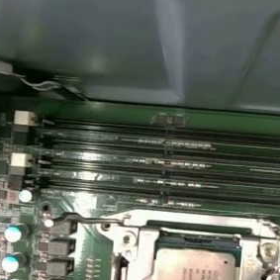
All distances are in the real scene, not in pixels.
point-to-point distance the spot at pixel x=137, y=219–the spot at pixel x=51, y=275 - 2.0in
the spot at pixel x=149, y=215 distance from viewpoint - 7.7in
the spot at pixel x=115, y=126 z-depth - 8.0in
